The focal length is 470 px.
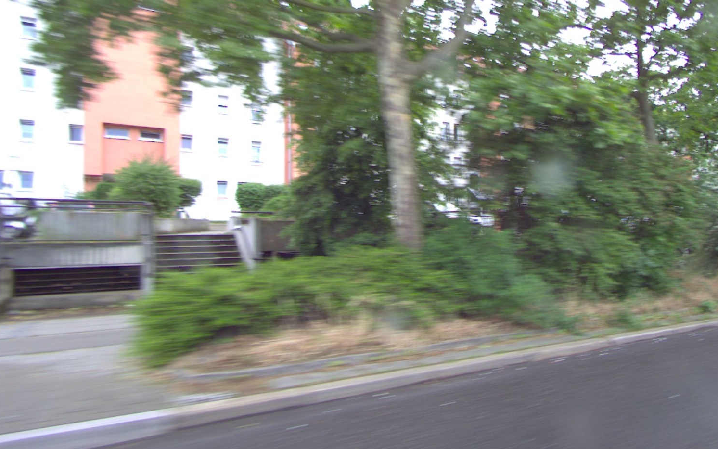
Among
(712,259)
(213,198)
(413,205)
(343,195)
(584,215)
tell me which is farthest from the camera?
(213,198)

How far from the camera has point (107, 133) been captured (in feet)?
92.1

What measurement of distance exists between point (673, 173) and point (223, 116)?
27855 millimetres

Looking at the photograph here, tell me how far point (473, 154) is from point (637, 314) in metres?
3.52

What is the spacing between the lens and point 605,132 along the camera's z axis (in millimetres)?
6471

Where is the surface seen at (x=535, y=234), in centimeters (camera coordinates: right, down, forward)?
(265, 14, 690)

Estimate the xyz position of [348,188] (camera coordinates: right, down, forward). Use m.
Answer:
(-0.33, -1.10, 15.35)

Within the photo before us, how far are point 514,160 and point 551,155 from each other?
78 cm

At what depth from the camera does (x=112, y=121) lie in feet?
92.4

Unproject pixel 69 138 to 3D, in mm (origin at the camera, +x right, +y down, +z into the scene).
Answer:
(-15977, -4621, 27839)

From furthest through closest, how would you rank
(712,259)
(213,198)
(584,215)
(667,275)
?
1. (213,198)
2. (712,259)
3. (667,275)
4. (584,215)

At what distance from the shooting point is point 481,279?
571 centimetres

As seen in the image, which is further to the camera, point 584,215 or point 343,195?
point 343,195

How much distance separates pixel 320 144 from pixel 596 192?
8.62m

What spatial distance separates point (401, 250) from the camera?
6585mm

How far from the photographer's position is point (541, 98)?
5851 mm

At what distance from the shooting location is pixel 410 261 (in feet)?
20.6

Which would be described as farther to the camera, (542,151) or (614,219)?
(614,219)

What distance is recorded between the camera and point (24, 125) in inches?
1073

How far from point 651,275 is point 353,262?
17.8ft

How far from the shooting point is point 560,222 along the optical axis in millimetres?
7100

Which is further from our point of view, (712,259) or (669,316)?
(712,259)

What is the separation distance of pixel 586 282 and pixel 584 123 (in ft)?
7.69
